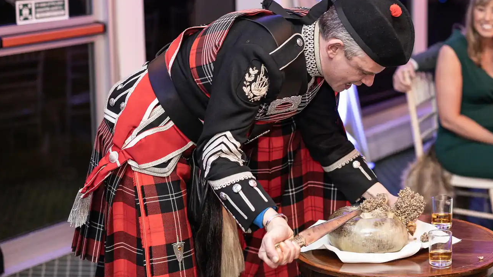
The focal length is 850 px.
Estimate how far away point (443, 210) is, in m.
2.14
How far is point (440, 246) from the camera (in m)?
1.95
